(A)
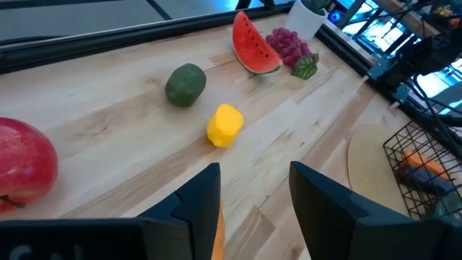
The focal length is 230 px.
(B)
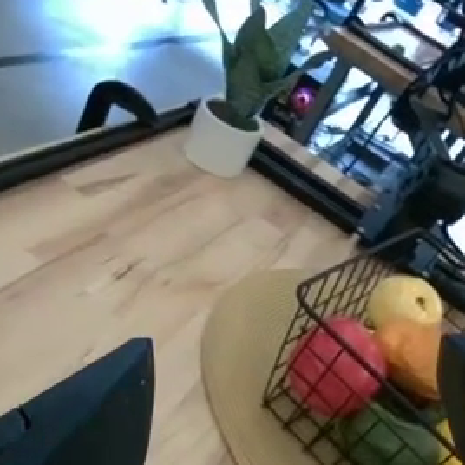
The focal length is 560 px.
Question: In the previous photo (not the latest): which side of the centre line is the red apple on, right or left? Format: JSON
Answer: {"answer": "left"}

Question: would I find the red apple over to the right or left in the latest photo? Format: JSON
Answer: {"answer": "right"}

